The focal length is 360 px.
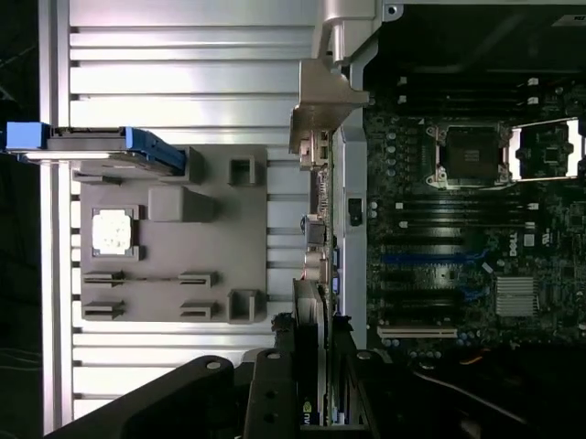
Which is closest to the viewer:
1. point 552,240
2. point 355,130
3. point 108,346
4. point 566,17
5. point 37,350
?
point 355,130

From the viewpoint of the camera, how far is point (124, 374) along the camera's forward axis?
1.412 feet

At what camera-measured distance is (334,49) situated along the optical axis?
266 mm

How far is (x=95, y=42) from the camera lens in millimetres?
426

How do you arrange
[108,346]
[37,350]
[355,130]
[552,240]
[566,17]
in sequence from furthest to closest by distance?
[37,350] > [108,346] > [552,240] > [566,17] > [355,130]

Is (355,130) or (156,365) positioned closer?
(355,130)

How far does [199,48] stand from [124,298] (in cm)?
30.9

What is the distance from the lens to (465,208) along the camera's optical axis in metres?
0.403

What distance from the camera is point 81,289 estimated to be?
0.418 m

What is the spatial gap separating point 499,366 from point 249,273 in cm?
27.5

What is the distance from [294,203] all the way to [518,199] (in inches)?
10.00

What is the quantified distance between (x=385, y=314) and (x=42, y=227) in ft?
1.361

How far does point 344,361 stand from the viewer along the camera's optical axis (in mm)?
112

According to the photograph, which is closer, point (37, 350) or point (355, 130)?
point (355, 130)

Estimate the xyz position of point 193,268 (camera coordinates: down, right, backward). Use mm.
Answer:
(52, -115, -421)

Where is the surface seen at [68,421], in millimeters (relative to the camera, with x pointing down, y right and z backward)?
(241, -273, -435)

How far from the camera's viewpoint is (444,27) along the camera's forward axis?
308 millimetres

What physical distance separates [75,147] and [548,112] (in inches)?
18.78

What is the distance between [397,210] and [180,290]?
265 millimetres

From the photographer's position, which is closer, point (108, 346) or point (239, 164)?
point (239, 164)

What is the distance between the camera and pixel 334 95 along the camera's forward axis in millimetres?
116

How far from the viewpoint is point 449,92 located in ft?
1.319

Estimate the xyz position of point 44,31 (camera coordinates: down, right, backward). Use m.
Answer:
(-0.231, -0.297, -0.428)
